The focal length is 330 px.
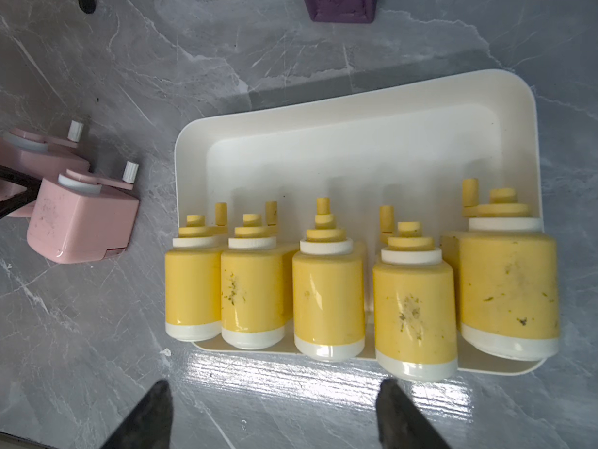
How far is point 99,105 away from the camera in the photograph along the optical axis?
0.353 metres

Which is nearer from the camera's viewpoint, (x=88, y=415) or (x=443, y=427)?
(x=443, y=427)

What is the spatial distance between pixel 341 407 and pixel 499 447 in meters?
0.118

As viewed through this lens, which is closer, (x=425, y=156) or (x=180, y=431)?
(x=425, y=156)

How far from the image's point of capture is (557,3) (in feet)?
0.813

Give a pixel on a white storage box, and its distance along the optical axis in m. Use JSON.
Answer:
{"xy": [349, 129], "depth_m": 0.282}

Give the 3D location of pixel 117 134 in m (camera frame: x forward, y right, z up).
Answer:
(0.347, -0.205, 0.095)

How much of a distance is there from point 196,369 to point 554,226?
328 millimetres

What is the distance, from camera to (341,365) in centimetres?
29.2

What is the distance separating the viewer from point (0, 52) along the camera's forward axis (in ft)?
1.287

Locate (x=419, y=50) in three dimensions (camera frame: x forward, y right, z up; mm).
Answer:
(271, 97, 134)

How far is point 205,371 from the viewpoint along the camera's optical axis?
325 mm

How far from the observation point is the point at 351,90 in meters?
0.285

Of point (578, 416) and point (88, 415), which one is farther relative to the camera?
point (88, 415)

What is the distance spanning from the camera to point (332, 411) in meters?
0.295

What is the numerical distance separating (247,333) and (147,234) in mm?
187

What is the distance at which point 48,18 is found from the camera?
14.59 inches

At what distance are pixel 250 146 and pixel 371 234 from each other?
133mm
